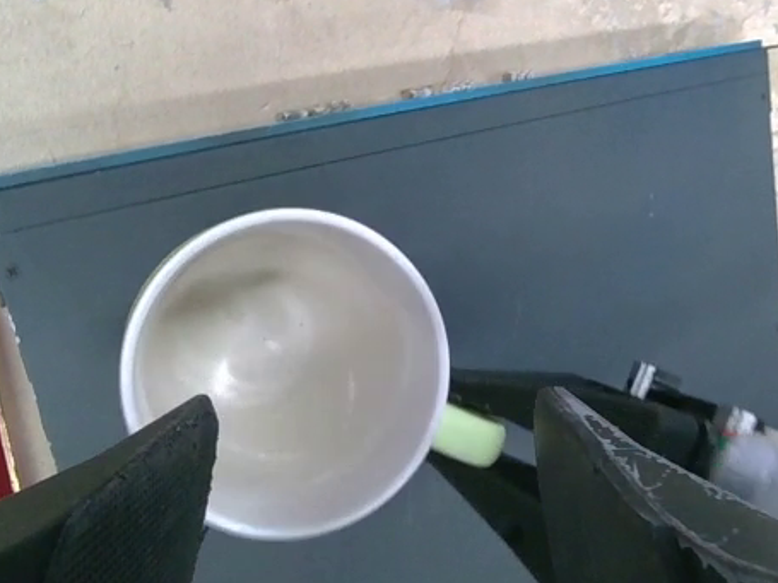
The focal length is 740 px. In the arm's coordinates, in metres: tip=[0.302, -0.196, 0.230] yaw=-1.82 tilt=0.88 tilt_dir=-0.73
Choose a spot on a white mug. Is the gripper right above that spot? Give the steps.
White mug: pixel (284, 323)
Spot straight below the gripper: (265, 345)
Offset right in the image ≈ 0.006 m
Offset up in the image ≈ 0.007 m
Image right, in the arm's axes = (cos(yaw), sin(yaw)) = (cos(-1.82), sin(-1.82)) = (-0.247, -0.969)
Image up, in the arm's axes = (-sin(yaw), cos(yaw)) = (0.969, -0.247)
Move = offset right * image right + offset up * image up = 0.006 * (-0.247, -0.969) + 0.007 * (0.969, -0.247) = (0.005, -0.008) m
New position = tip + move = (0.302, -0.196) + (0.005, -0.008) = (0.307, -0.204) m
Distance to move = sqrt(0.005^2 + (-0.008)^2) = 0.009 m
Lined up (within 0.02 m)? 0.009 < 0.02, so yes
